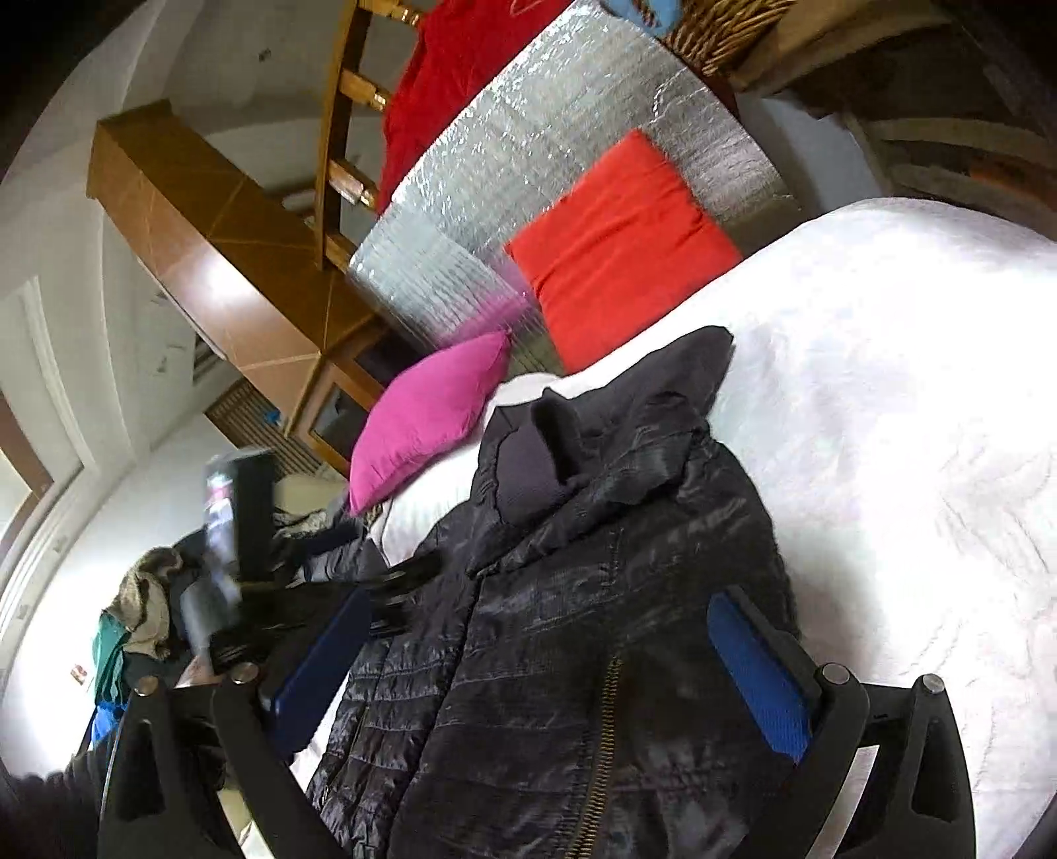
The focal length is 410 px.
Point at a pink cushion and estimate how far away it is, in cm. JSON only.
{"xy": [429, 410], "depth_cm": 65.0}
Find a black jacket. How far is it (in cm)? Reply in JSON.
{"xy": [594, 647], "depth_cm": 19.3}
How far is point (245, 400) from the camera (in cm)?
344.4
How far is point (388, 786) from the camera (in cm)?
20.7
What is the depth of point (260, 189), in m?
0.930
